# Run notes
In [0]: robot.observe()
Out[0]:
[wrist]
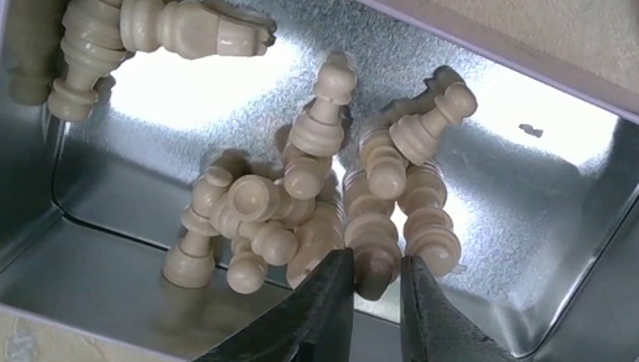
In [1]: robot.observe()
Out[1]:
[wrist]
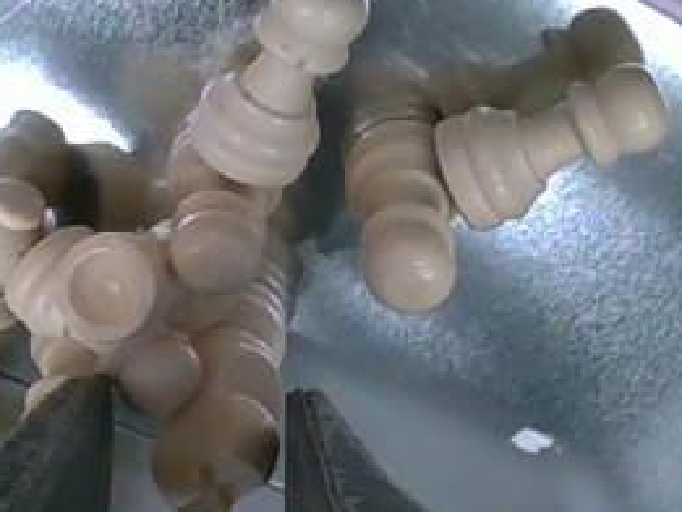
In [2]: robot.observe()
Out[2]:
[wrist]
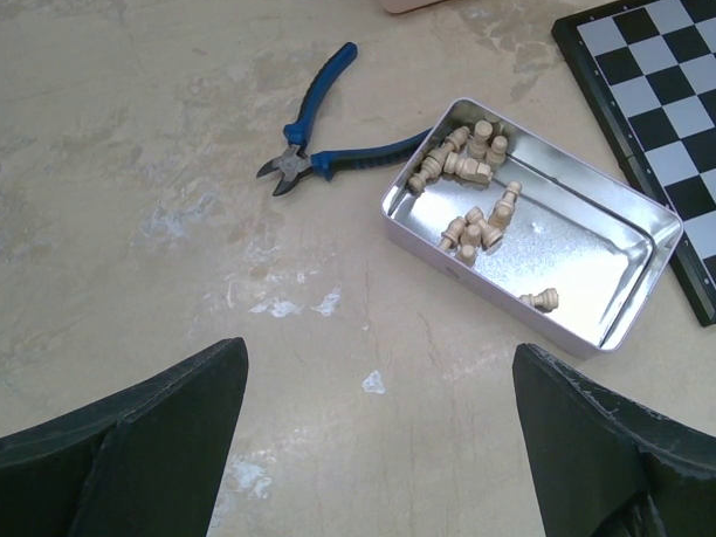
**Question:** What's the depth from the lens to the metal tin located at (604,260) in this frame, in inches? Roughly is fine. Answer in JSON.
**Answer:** {"answer_in": 15}

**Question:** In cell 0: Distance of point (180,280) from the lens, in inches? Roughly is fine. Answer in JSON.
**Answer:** {"answer_in": 8}

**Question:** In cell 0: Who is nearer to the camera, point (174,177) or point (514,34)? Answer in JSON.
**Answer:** {"answer": "point (514,34)"}

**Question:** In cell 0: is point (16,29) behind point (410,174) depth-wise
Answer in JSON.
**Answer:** {"answer": false}

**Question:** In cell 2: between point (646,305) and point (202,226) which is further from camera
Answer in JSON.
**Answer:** {"answer": "point (202,226)"}

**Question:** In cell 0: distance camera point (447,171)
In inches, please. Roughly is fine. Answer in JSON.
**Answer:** {"answer_in": 8}

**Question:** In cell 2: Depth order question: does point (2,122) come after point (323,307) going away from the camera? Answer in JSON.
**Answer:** {"answer": true}

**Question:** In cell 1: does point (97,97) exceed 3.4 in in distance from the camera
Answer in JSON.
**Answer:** {"answer": true}

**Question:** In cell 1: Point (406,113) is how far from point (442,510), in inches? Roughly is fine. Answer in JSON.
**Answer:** {"answer_in": 3}

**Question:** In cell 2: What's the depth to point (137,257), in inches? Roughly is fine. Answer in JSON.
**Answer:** {"answer_in": 17}

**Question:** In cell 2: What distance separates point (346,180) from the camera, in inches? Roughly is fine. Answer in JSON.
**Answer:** {"answer_in": 17}

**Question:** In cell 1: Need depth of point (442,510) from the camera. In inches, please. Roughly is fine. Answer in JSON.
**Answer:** {"answer_in": 8}

